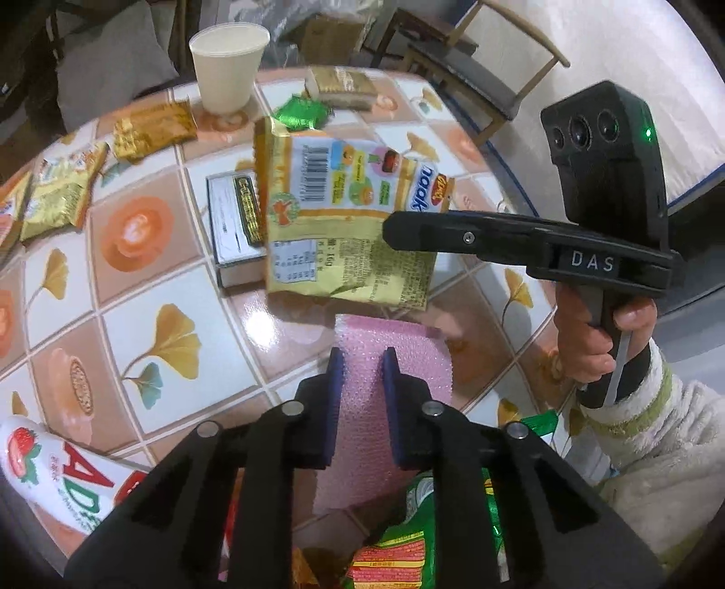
### Which has the larger distance to the camera, the spot at [488, 356] or the spot at [508, 108]?
The spot at [508, 108]

### Of the two, the spot at [583, 268] and the spot at [198, 231], which one is farther back?
The spot at [198, 231]

### How far into the scene is the spot at [159, 121], counting from the camera?
About 6.7 in

### What distance separates the spot at [507, 440] from the spot at [198, 231]?
About 8.4 in

